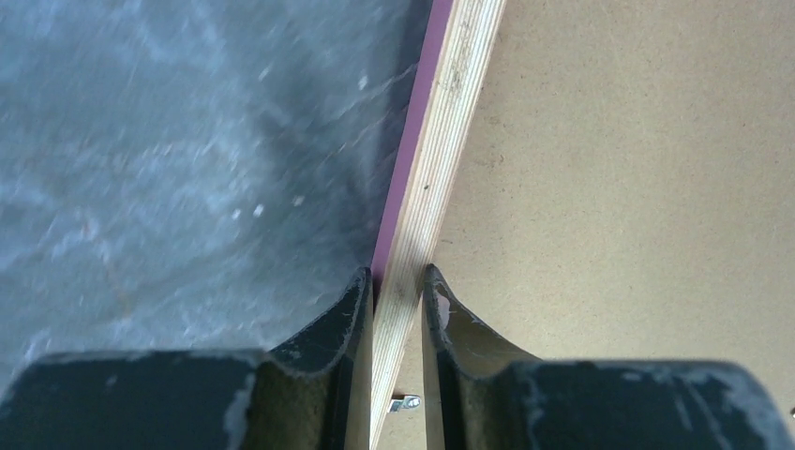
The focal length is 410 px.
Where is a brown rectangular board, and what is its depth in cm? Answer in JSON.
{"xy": [465, 19], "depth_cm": 11.6}
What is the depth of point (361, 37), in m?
0.12
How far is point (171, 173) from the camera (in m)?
0.13
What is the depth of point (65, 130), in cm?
11.7
